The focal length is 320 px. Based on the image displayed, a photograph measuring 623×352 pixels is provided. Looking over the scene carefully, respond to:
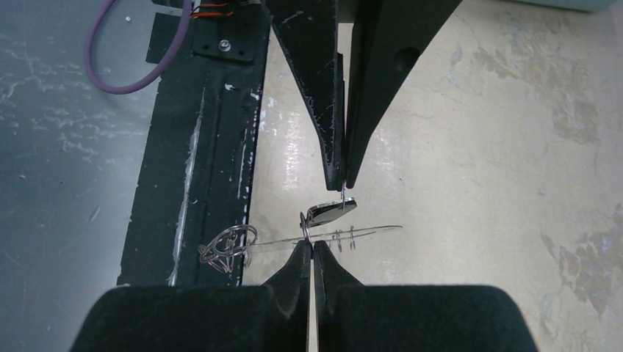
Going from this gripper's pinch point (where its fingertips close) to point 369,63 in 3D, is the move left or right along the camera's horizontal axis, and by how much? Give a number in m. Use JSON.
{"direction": "right", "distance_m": 0.018}

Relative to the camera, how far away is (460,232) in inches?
14.95

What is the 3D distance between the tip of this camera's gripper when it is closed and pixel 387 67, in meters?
0.082

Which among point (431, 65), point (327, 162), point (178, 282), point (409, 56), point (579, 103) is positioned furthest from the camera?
point (579, 103)

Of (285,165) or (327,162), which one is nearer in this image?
(327,162)

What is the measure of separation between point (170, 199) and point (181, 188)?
0.050 feet

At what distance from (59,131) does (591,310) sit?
0.635m

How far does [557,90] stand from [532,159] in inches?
5.07

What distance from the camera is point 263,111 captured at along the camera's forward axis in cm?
37.0

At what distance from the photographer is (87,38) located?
34.0 cm

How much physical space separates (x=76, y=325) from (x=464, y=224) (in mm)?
411

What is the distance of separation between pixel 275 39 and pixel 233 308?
41.1cm

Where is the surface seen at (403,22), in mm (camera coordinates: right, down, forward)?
(23, -42, 83)

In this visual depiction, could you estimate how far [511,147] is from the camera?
0.424m

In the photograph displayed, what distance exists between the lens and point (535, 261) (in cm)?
39.0

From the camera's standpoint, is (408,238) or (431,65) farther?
(431,65)

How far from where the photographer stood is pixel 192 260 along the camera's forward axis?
31.2 centimetres

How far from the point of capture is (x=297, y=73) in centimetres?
10.2

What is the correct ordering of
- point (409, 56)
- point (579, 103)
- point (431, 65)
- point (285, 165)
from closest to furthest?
point (409, 56)
point (285, 165)
point (431, 65)
point (579, 103)

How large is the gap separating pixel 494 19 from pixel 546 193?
0.881 ft

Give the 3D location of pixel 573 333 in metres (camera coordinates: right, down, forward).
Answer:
(0.305, 0.183, 0.376)

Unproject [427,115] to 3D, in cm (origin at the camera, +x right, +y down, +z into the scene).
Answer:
(14.1, -8.4, 41.0)

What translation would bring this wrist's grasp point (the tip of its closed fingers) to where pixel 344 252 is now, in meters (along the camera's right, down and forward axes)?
(0.032, 0.053, 0.199)

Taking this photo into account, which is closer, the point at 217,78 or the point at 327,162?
the point at 327,162

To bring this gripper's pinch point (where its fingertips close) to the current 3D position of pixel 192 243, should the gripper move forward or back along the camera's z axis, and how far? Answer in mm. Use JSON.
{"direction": "forward", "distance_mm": 168}

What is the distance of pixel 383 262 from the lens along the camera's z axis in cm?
35.3

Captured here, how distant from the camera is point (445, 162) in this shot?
0.399 meters
